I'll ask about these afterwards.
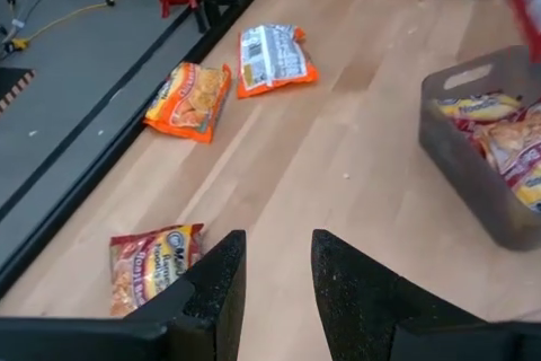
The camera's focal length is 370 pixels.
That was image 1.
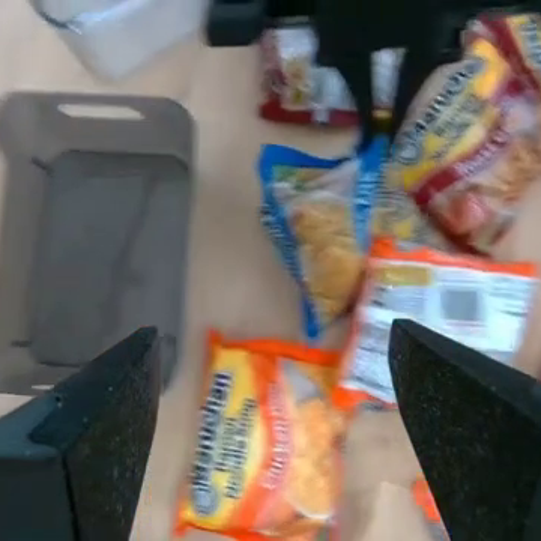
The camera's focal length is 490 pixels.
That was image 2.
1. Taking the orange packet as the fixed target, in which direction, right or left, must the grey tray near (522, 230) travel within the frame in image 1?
Left.
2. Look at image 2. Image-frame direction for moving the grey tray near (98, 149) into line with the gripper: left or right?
Right.
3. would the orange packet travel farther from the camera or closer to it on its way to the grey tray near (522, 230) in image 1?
Closer.
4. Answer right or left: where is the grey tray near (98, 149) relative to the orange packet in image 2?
Left.
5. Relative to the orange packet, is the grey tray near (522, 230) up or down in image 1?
Down.
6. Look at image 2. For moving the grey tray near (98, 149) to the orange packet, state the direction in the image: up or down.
Down.
